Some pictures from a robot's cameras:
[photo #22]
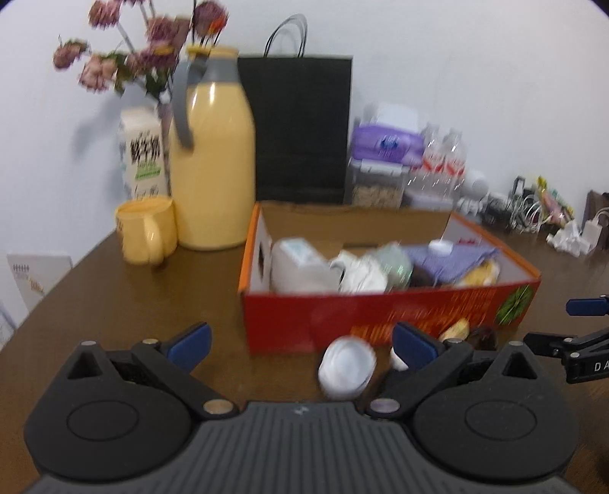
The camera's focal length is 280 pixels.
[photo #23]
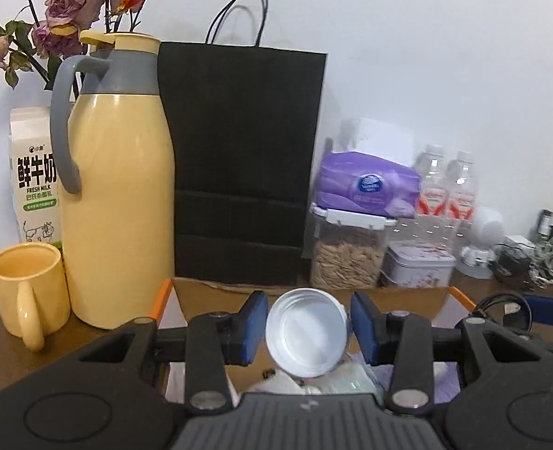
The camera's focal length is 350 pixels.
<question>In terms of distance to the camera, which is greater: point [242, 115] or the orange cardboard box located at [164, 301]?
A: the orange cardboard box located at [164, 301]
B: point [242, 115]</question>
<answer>B</answer>
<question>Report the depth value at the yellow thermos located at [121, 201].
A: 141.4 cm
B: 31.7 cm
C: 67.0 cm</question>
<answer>B</answer>
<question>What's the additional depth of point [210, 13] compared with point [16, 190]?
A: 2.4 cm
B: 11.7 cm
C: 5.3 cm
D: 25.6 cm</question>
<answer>B</answer>
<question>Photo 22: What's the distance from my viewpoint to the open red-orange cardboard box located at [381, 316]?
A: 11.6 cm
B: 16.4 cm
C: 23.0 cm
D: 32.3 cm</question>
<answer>C</answer>
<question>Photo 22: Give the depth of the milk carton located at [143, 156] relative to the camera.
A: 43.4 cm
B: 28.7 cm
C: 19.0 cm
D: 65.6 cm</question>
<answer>A</answer>
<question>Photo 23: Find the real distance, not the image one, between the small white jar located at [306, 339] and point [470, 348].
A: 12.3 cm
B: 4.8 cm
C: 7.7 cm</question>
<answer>C</answer>
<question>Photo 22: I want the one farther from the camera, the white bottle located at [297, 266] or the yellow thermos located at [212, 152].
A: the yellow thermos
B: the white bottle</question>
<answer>A</answer>
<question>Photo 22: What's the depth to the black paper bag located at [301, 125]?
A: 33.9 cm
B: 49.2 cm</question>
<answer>B</answer>
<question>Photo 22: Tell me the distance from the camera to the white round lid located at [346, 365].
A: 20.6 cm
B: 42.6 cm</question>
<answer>A</answer>
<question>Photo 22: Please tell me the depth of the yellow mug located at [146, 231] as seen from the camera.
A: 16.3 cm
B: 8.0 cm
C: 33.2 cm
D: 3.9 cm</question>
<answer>C</answer>
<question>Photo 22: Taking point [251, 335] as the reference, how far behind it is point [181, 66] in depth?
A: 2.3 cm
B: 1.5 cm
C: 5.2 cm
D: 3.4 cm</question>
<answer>C</answer>
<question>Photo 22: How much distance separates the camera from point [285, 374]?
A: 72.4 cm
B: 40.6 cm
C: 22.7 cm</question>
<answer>C</answer>
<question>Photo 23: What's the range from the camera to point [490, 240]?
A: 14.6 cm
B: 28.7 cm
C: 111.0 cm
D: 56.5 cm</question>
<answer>D</answer>
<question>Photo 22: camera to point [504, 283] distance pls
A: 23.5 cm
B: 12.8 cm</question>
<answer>A</answer>
